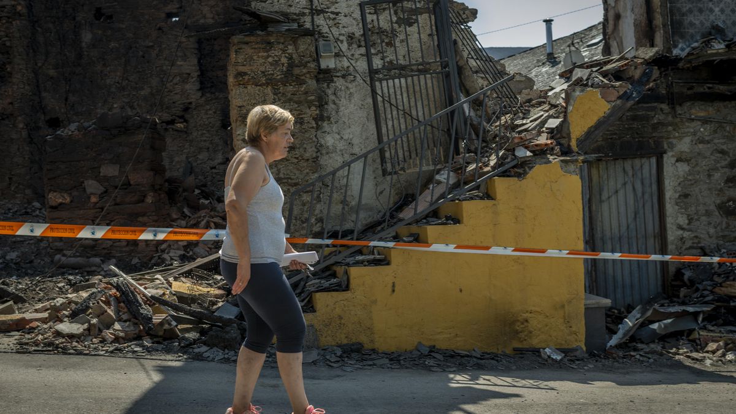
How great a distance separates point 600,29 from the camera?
703 inches

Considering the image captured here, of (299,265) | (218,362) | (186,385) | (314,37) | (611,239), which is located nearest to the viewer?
(299,265)

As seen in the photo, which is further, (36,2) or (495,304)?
(36,2)

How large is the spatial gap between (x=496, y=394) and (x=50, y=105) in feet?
51.4

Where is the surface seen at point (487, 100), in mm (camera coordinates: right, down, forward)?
(1515, -1348, 8836)

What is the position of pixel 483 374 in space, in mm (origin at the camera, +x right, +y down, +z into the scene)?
(946, 1370, 5723)

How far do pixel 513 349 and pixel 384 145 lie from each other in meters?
2.25

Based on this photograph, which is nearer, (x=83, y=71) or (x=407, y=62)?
(x=407, y=62)

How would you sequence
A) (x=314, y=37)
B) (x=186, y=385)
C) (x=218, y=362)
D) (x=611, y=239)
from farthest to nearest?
(x=611, y=239)
(x=314, y=37)
(x=218, y=362)
(x=186, y=385)

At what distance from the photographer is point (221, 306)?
6.70 m

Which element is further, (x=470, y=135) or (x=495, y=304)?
(x=470, y=135)

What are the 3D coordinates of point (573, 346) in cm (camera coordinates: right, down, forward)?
(193, 132, 658)

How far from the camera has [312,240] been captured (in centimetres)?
604

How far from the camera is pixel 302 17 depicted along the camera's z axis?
7855 mm

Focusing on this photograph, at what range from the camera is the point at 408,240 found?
21.2ft

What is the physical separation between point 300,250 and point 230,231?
3.77 meters

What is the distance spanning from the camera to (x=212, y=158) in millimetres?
17547

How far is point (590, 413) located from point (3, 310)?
555 cm

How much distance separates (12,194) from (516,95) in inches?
497

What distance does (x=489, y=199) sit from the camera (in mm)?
6535

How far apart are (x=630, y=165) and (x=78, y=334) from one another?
6959mm

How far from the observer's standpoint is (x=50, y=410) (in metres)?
3.94

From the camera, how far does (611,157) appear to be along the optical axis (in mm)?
9062
